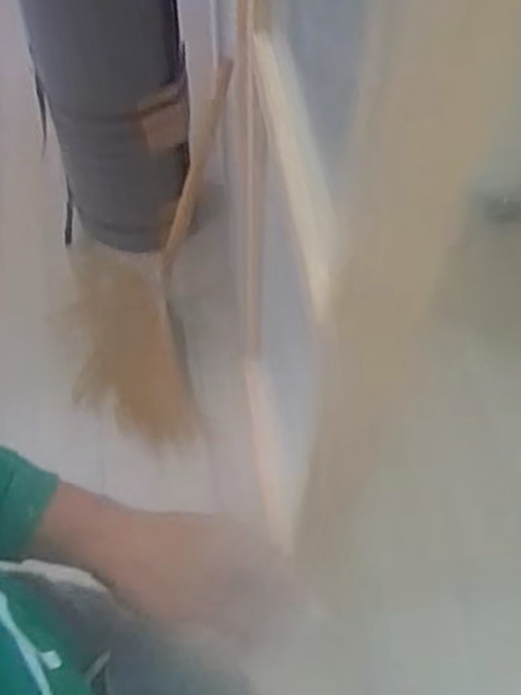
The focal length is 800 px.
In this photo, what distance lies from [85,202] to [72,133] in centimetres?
18.1

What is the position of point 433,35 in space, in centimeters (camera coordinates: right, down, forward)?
(23.9, -43.3, 104.6)

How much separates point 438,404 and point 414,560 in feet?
0.87

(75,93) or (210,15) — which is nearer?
(75,93)

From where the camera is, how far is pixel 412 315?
139.1cm

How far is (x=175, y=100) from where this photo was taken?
131.2 cm

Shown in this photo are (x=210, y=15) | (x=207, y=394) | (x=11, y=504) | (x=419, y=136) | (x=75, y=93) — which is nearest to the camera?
(x=11, y=504)

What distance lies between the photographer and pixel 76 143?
145.5 cm

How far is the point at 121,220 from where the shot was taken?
5.403 ft

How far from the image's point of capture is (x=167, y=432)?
5.135ft

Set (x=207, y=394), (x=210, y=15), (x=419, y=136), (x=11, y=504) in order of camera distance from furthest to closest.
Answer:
(x=210, y=15), (x=207, y=394), (x=419, y=136), (x=11, y=504)

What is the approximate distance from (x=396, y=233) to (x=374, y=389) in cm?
29.0

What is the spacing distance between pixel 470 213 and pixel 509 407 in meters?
0.36

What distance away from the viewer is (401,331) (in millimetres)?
1404

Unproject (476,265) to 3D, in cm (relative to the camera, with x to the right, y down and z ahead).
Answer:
(37.5, -14.4, 134.9)

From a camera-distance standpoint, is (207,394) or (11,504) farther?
(207,394)

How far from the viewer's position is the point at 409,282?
1.37 metres

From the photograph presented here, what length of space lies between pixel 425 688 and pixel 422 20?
1047 mm

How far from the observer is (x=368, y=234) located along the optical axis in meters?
1.34

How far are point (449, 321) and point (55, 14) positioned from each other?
2.674 feet

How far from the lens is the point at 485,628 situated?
4.520 feet

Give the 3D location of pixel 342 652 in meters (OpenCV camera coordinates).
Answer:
(0.141, 0.498, 1.400)

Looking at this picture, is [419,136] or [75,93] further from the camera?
[75,93]
